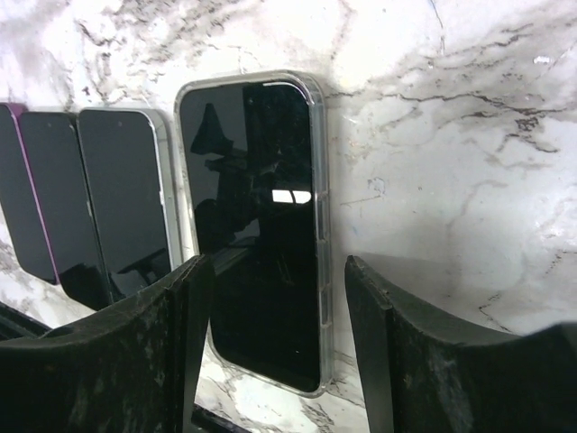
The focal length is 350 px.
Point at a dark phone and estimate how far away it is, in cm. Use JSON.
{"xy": [49, 133], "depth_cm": 23.1}
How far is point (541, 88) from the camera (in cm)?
10.4
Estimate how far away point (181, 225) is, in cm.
20.2
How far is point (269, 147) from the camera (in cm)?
14.3
